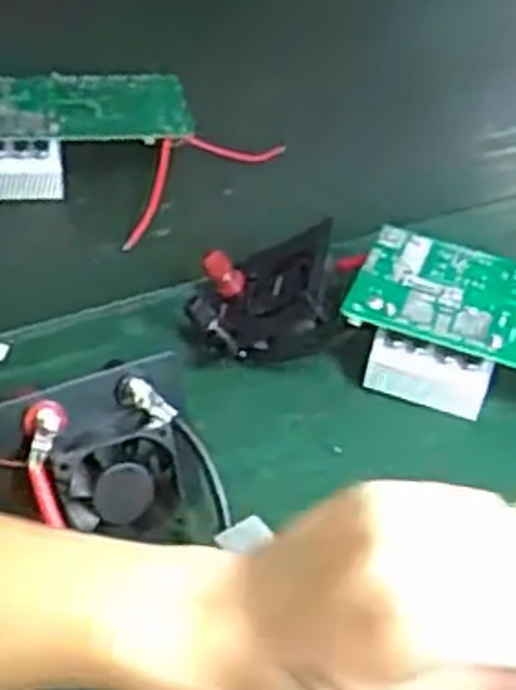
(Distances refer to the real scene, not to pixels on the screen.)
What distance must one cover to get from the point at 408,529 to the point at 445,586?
24mm

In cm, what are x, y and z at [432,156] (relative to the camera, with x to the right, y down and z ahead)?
(19.8, -21.0, 118.0)

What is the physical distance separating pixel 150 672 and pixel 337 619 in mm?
71

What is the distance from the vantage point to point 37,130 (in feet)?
2.525

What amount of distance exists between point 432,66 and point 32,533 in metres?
0.959

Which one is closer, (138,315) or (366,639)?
(366,639)

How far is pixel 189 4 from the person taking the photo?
4.424ft

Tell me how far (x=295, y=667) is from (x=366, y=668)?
25mm

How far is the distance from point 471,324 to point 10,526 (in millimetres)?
303

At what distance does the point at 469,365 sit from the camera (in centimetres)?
57.8

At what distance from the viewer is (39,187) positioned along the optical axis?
31.12 inches

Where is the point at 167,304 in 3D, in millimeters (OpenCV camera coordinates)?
(-58, -25, 666)

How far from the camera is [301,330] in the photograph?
605 mm

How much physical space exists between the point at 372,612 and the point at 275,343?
326 mm

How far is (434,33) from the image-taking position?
1209mm

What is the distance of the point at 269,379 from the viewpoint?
628 millimetres

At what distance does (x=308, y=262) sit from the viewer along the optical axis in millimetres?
646

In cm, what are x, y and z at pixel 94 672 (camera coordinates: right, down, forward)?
(-5.6, 11.1, 34.0)

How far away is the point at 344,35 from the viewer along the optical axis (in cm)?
127.2
